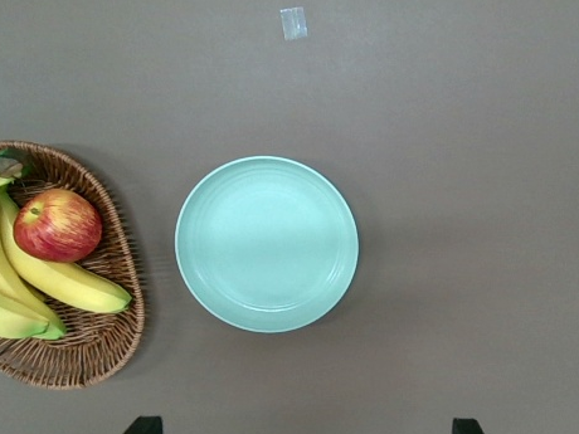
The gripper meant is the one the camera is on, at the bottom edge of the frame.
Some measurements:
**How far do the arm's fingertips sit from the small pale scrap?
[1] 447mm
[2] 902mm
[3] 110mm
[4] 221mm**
[1]

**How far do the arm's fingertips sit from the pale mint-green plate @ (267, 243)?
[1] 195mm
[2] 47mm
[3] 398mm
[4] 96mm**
[3]

